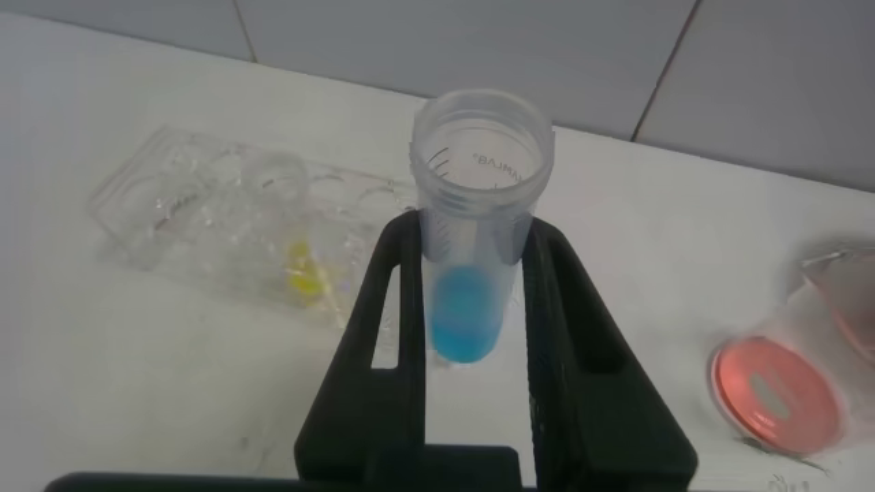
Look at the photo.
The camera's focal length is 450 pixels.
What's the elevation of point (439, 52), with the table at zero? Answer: 0.051 meters
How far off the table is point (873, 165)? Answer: 0.024 meters
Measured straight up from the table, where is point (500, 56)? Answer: 0.057 meters
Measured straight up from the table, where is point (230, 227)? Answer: 0.015 meters
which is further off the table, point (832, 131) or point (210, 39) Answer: point (832, 131)
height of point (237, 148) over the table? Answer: 0.000 meters
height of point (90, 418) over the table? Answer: 0.000 meters
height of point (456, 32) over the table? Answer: 0.072 meters
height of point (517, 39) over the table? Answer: 0.075 meters
